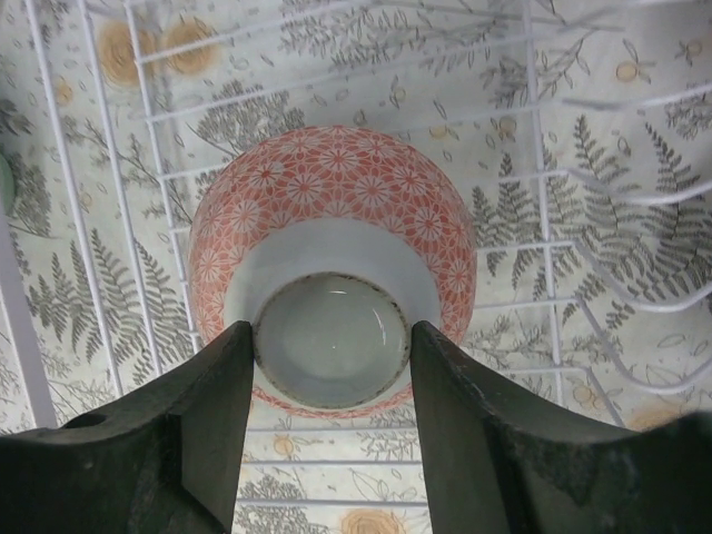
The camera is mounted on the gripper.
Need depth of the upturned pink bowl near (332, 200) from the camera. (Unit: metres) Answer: Maybe 0.145 metres.
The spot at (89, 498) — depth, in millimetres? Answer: Roughly 53 millimetres.
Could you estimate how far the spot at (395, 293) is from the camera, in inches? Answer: That's 5.5 inches.
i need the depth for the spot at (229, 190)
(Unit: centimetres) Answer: 15.5 centimetres from the camera.
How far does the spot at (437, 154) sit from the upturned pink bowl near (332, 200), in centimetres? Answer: 12.2 centimetres or so.
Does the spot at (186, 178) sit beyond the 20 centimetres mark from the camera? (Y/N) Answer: Y
